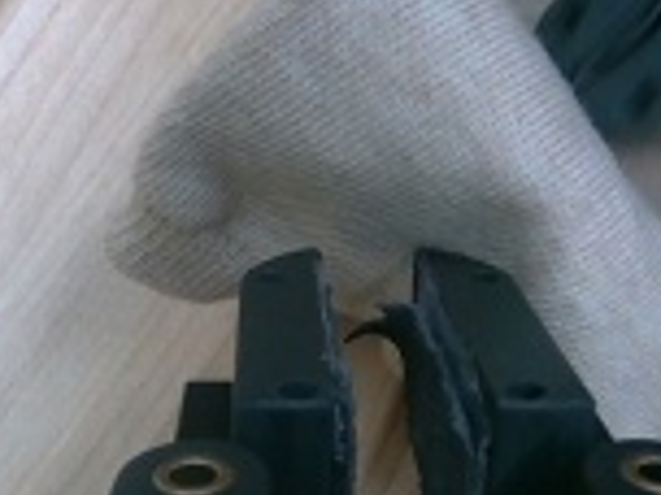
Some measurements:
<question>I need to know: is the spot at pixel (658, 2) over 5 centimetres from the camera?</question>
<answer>yes</answer>
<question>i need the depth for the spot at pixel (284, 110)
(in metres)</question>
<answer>0.096 metres</answer>
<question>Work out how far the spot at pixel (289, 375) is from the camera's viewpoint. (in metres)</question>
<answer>0.083 metres</answer>
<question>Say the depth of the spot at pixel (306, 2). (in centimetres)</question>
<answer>9.4 centimetres</answer>
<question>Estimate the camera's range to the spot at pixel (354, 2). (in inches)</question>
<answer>3.7 inches</answer>
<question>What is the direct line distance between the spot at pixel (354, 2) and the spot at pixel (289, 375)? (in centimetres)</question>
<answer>3.6 centimetres</answer>
